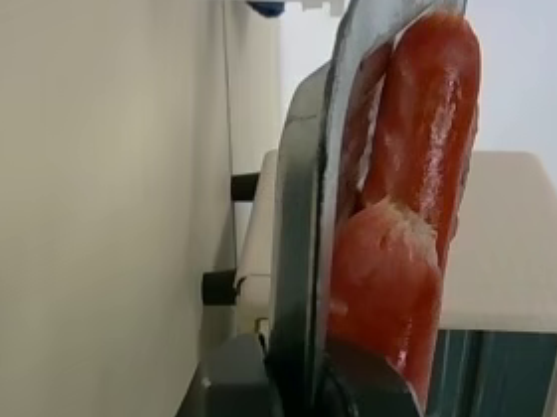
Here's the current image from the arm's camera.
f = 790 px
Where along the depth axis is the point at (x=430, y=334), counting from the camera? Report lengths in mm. Its depth is about 112 millimeters.
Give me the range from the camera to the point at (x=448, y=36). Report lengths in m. I'd estimate 0.123 meters.
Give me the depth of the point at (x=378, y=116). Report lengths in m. It's about 0.121 meters away.
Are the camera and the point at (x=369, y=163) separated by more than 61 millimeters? Yes
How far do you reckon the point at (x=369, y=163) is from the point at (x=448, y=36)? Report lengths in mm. 23 millimeters or so.
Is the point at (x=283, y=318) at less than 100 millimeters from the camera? Yes
